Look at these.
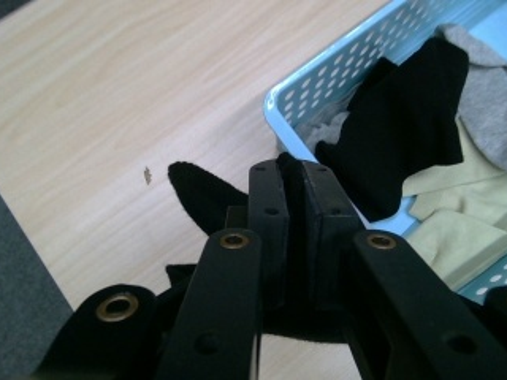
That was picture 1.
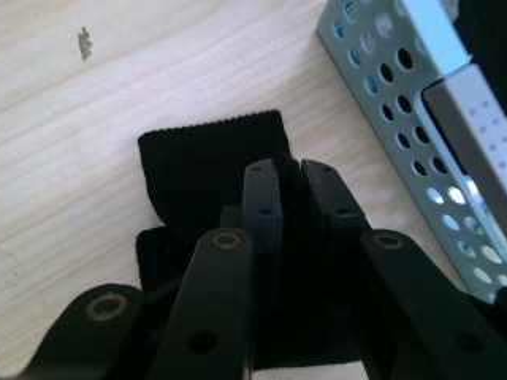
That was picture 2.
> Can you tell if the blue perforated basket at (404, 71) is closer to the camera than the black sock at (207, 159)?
yes
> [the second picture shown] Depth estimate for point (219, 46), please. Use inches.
6.9 inches
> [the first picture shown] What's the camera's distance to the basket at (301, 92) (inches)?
9.8 inches
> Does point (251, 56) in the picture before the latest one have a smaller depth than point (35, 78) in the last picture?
no
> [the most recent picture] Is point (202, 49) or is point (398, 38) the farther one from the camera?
point (202, 49)
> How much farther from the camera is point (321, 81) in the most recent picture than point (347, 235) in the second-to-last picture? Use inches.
3.8 inches
